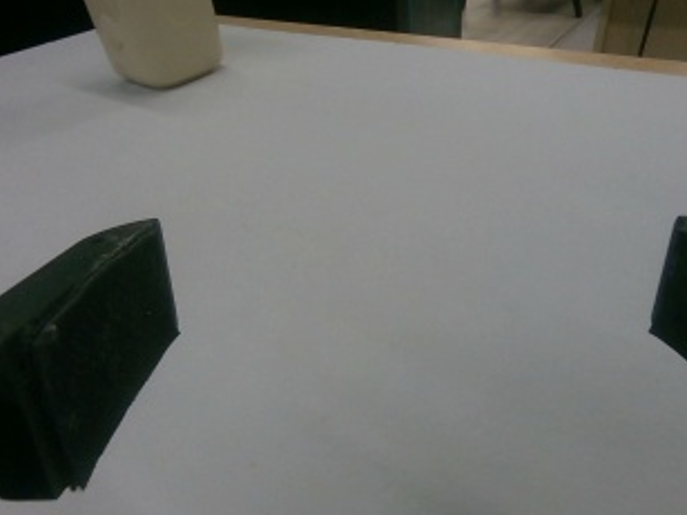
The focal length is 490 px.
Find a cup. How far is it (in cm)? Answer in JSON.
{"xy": [152, 25], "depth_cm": 38.2}
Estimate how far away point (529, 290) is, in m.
0.20
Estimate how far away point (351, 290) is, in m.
0.20
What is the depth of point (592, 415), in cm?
15.0
